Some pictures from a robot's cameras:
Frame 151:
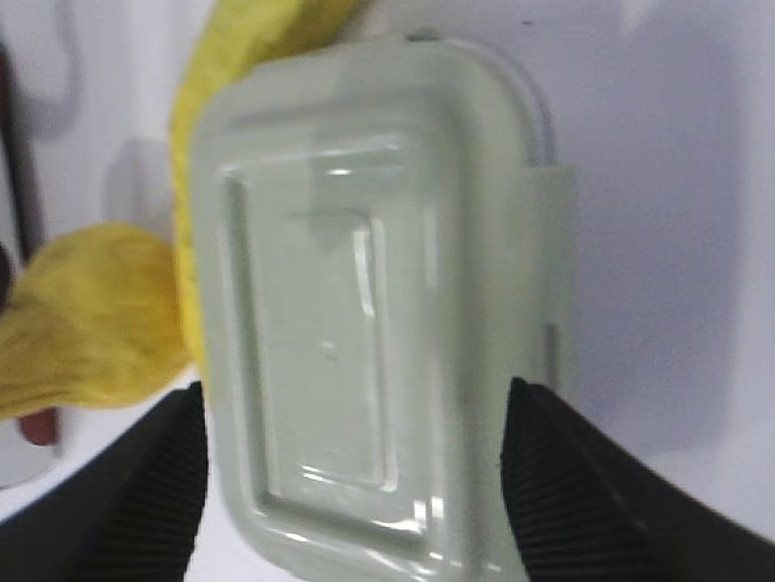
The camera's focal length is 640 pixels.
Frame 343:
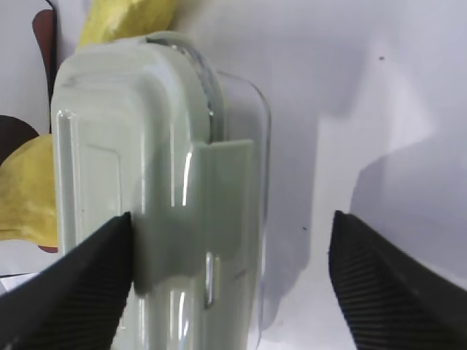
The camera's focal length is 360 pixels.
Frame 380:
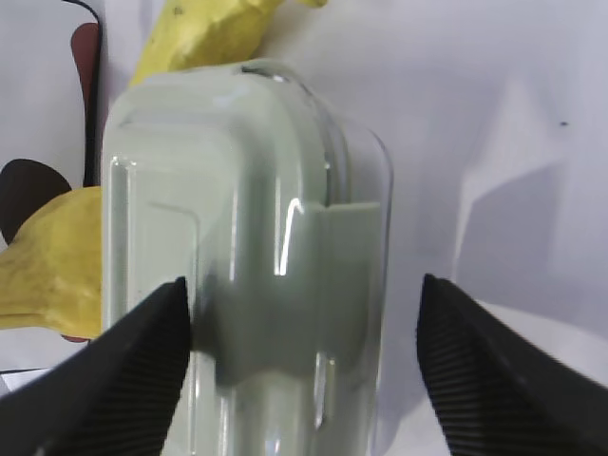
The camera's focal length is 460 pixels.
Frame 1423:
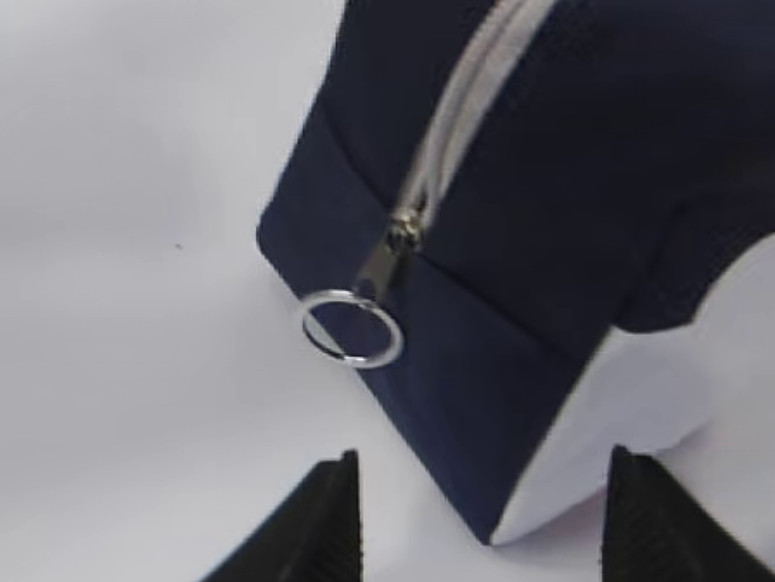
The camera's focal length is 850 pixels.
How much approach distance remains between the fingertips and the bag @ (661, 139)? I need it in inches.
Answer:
Approx. 2.0 inches
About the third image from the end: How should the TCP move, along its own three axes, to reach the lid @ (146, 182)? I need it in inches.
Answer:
1.0 inches to the left / 1.0 inches up / 0.3 inches back
